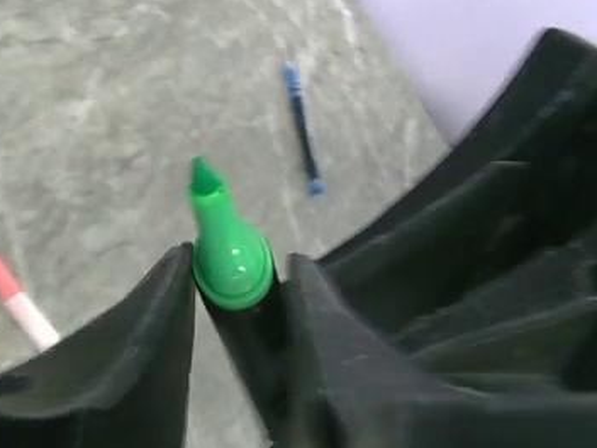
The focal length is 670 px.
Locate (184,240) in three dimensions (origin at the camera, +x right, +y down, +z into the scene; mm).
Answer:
(-76, 10, 439)

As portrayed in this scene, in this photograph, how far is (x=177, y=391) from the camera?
0.392ft

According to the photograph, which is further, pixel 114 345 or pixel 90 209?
pixel 90 209

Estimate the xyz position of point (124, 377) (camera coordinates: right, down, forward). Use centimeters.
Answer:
(-2.1, 1.8, 8.0)

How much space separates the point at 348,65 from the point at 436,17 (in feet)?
0.460

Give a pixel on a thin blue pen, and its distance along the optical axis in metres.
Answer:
(304, 128), 0.551 metres

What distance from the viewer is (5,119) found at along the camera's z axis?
37.6cm

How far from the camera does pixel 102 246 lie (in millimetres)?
395

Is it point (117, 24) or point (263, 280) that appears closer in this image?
point (263, 280)

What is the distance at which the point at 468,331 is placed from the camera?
0.492 feet

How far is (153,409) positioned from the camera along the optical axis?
9.7cm

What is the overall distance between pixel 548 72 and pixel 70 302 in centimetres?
28.8

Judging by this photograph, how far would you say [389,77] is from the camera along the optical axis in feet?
2.234

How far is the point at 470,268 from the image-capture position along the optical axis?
0.618ft

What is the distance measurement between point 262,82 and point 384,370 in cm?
47.7

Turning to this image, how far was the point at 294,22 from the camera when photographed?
0.596m

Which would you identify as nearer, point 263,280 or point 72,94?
point 263,280
